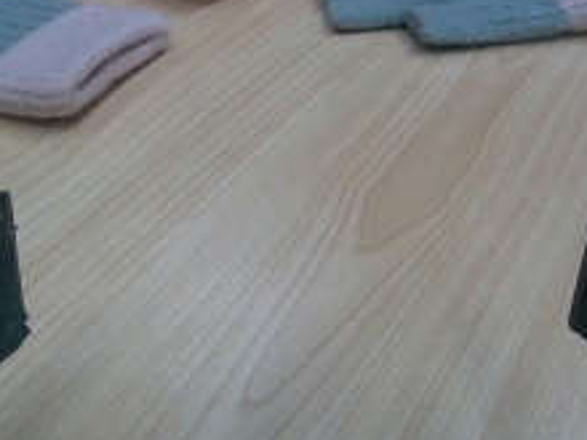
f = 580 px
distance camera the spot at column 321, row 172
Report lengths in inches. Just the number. 7.8
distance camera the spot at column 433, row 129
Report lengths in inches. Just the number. 8.5
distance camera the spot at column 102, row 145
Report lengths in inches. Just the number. 8.3
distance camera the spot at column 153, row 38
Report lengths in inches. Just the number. 9.8
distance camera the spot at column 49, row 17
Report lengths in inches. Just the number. 10.5
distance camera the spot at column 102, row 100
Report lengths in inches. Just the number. 9.2
